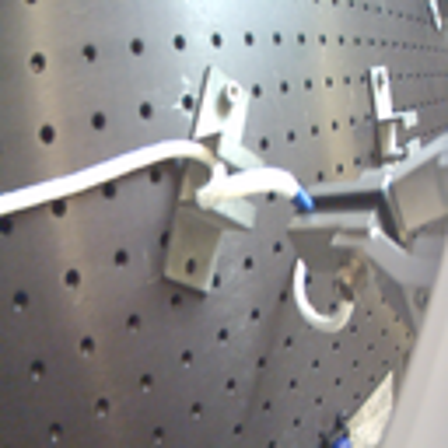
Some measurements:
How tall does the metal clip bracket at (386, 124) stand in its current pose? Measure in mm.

27

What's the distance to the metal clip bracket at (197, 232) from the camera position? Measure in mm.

191

